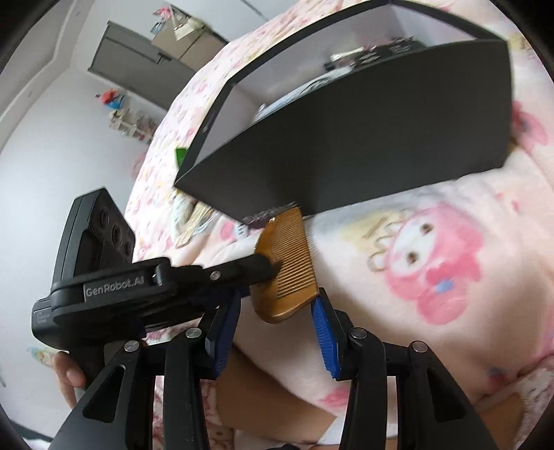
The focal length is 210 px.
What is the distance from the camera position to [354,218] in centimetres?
14.4

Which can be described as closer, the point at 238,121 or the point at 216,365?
the point at 216,365

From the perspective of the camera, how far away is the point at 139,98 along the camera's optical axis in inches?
75.43

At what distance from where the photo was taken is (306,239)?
0.151 metres

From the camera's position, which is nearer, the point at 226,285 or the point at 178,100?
the point at 226,285

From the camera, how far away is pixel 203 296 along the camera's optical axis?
105 mm

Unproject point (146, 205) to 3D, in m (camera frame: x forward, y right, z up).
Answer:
(0.615, -0.426, 0.106)

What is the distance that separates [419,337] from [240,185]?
163mm

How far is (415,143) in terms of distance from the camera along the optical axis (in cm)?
9.8

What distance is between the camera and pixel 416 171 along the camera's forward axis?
116 millimetres

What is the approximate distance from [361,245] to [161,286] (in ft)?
0.374

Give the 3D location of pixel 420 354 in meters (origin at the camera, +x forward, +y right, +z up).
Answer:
(0.059, 0.056, -0.045)

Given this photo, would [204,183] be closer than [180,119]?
Yes

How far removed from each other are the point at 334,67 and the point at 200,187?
21.4 cm

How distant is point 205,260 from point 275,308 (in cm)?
17.3

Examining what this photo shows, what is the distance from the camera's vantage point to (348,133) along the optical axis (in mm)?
106

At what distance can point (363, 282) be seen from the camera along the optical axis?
115mm
